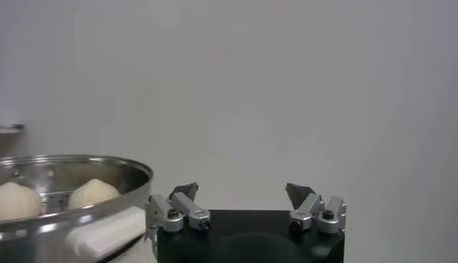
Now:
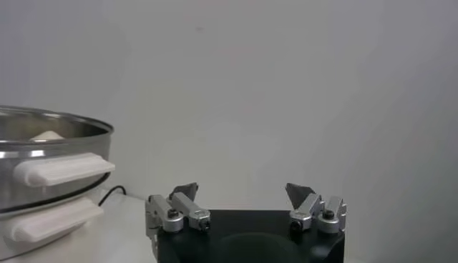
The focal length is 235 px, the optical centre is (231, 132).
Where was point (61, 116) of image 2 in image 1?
[104, 160]
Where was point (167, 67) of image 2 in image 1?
[198, 97]
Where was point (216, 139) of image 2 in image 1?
[253, 167]
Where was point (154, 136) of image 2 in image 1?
[190, 167]
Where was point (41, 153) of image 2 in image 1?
[89, 218]
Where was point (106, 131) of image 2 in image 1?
[146, 176]
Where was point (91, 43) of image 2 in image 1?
[125, 80]
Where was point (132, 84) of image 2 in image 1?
[165, 116]
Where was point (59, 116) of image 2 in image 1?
[102, 159]
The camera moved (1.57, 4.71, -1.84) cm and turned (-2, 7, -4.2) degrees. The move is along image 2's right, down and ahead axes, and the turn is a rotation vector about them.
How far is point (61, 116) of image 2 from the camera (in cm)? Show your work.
In image 1: (104, 160)
Lens distortion: small
Corrected for the turn = (104, 160) rotated by (2, -7, 4.2) degrees = (63, 142)
Shift in y = 142 - 116 = 26 px
Pixels from centre = 142 - 132 = 10 px
Depth = (focal length · move down - pixels from centre · move ahead) / shift = (235 · 4.71 - 10 · (-1.84)) / 26 = (1106.85 - (-18.4)) / 26 = 1125.25 / 26 = 43.3 cm
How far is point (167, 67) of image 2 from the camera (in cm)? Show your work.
In image 1: (198, 97)
Lens distortion: small
Corrected for the turn = (198, 97) rotated by (2, -7, 4.2) degrees = (171, 84)
Shift in y = 84 - 67 = 17 px
Pixels from centre = 84 - 132 = -48 px
Depth = (focal length · move down - pixels from centre · move ahead) / shift = (235 · 4.71 - (-48) · (-1.84)) / 17 = (1106.85 - 88.32) / 17 = 1018.53 / 17 = 59.9 cm
